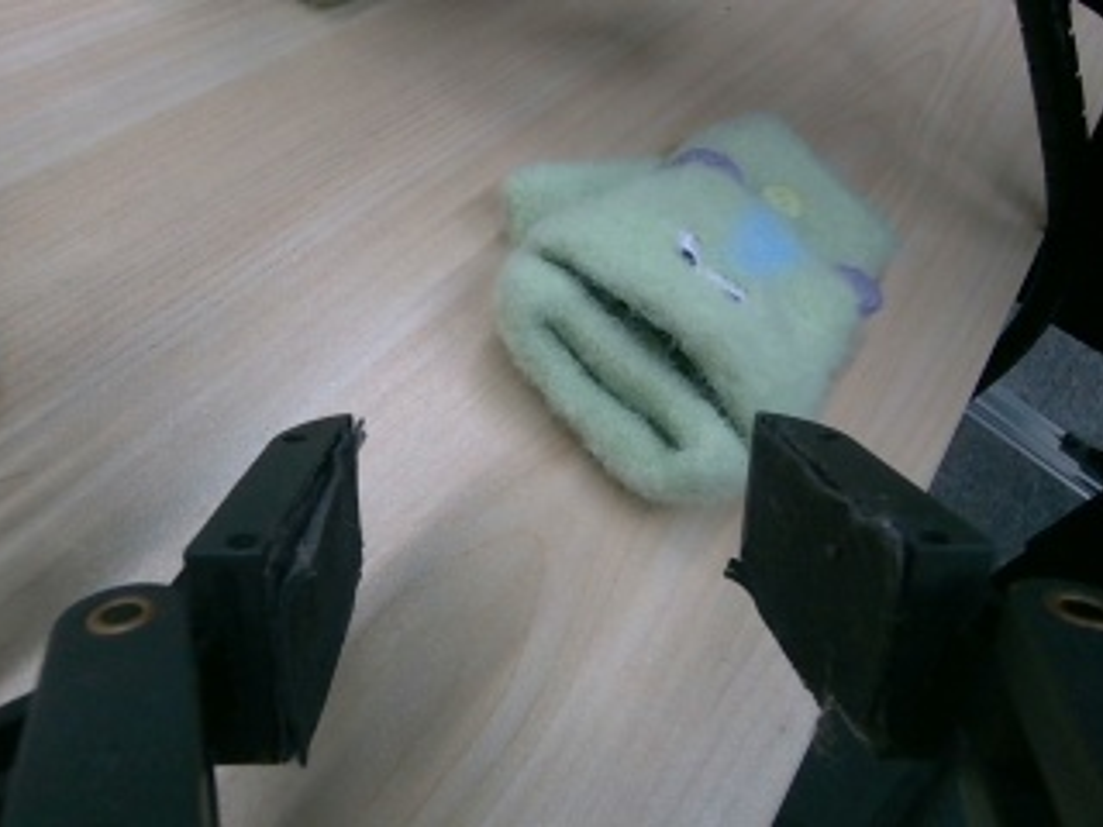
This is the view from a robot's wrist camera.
Camera distance of the fuzzy green mitten at <687, 294>? [centimeters]
=> In this image, the depth of the fuzzy green mitten at <687, 294> is roughly 14.3 cm.
How much jaw opening does the fuzzy green mitten at <687, 294> require? [centimeters]
=> Measured across, the fuzzy green mitten at <687, 294> comes to 8.1 cm.
